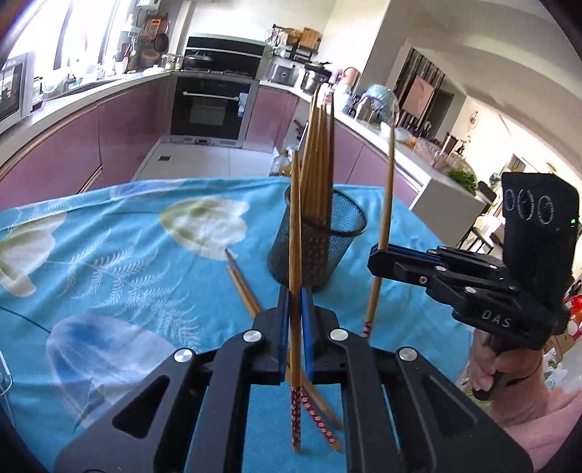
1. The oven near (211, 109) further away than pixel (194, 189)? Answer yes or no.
yes
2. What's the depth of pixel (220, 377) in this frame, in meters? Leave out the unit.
0.057
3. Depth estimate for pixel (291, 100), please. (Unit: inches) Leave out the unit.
78.6
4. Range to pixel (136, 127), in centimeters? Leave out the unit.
115.5
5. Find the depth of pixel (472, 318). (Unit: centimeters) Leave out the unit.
8.9
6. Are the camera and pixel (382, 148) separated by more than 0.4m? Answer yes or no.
yes
